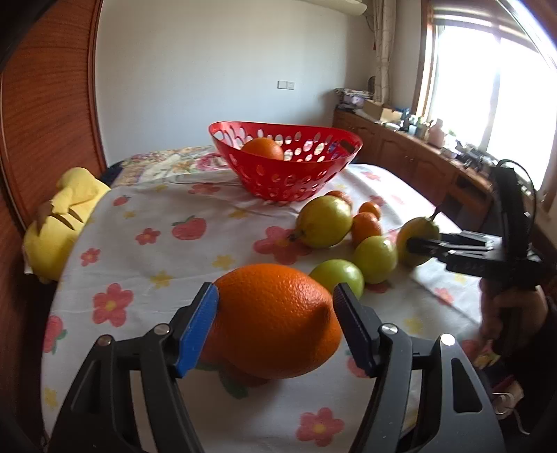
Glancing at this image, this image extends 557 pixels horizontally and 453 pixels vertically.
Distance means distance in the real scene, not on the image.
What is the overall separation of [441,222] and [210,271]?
1.408 ft

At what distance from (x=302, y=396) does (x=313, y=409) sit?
0.015m

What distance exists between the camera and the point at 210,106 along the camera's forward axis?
66.70 inches

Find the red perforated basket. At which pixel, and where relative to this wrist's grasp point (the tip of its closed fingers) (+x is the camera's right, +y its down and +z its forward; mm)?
[289,174], offset (16, -106, 131)

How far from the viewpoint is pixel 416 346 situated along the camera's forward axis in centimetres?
6.3

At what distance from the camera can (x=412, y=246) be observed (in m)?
0.208

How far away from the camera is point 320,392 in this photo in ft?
0.422

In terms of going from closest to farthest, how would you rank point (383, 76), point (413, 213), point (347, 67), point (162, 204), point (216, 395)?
point (216, 395) < point (162, 204) < point (413, 213) < point (383, 76) < point (347, 67)

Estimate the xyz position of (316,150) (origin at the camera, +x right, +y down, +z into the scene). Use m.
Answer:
(0.079, -0.163, 0.402)

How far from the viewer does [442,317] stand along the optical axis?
17.8cm

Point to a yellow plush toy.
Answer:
(66, 223)

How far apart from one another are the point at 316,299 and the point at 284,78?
7.182 feet

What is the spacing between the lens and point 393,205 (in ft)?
1.173

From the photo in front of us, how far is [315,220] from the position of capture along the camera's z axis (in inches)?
8.96

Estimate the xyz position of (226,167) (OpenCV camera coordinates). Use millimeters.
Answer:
(-260, -338, 1066)

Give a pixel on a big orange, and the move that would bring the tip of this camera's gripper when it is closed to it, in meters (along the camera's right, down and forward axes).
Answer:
(275, 321), offset (0.000, 0.011, -0.027)

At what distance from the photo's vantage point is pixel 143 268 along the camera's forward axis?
206mm

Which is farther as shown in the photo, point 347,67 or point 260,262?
point 347,67

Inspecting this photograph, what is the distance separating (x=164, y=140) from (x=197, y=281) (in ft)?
6.818

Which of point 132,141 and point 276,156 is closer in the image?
point 276,156
